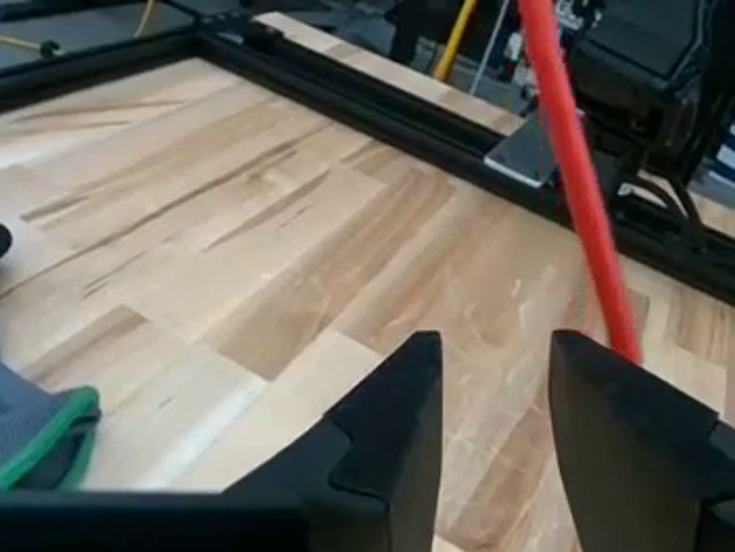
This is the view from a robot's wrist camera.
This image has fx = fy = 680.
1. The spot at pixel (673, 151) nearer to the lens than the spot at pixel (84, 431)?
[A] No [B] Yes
[A]
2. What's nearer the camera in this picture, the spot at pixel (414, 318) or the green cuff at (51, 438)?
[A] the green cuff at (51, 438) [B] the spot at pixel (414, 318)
[A]
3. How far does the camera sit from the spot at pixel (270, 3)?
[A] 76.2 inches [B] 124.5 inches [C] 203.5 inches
[B]
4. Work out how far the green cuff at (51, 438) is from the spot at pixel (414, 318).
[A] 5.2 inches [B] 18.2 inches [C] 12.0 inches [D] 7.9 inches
[D]
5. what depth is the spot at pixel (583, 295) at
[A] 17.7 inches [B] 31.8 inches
[A]
